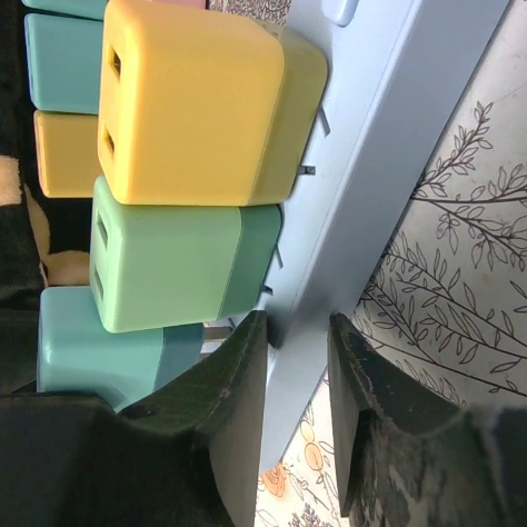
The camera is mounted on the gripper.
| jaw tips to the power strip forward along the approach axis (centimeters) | 1.2 |
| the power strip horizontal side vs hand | right |
